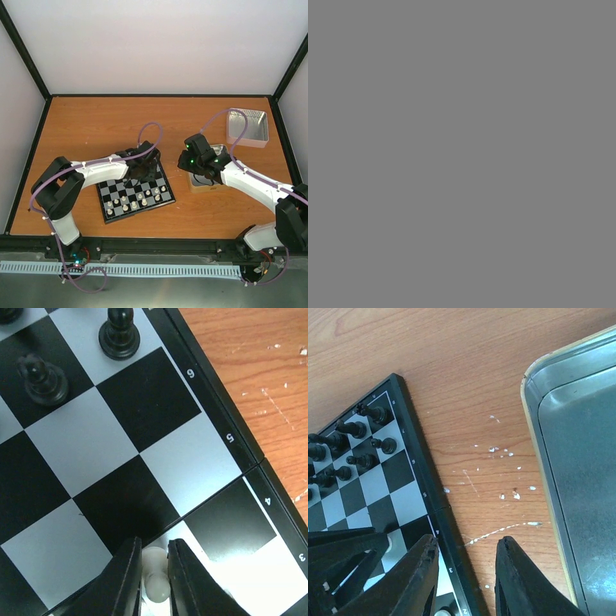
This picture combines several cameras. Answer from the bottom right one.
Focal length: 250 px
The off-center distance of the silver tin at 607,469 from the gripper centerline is 92 mm to the right.
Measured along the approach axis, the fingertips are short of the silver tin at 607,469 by 77 mm.
